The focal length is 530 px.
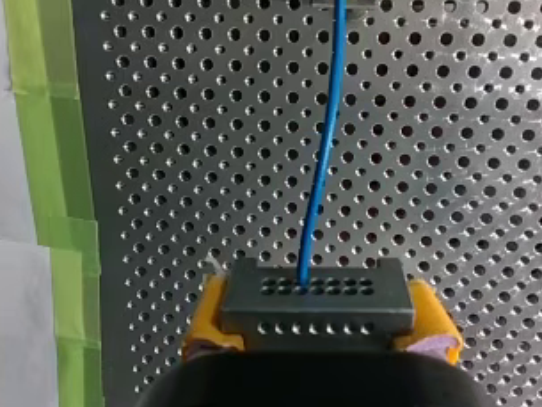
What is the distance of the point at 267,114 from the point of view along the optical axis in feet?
1.25

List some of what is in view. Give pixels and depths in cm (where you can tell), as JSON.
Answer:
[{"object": "blue cable", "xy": [326, 150]}, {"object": "connector", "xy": [317, 303]}, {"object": "perforated bench", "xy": [507, 167], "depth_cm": 36.0}]

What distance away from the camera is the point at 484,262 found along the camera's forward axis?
382mm

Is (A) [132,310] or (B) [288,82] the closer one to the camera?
(B) [288,82]

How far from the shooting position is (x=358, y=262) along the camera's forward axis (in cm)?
40.0

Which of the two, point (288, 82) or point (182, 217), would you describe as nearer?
point (288, 82)

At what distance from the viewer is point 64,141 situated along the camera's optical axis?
413mm

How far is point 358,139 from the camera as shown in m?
0.37

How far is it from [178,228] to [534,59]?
27.7 centimetres

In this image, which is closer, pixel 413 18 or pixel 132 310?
pixel 413 18

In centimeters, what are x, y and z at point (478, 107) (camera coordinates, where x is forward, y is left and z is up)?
(35.2, -13.9, 6.4)

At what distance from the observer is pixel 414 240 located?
386 millimetres

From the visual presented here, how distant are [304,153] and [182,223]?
11.0 cm

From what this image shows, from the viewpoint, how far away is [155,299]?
17.29 inches

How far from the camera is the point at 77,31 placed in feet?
1.27

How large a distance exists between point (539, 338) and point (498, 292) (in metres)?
0.05

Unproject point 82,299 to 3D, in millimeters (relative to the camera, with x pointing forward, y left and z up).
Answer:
(451, 154, -79)

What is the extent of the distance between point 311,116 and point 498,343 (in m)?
0.23
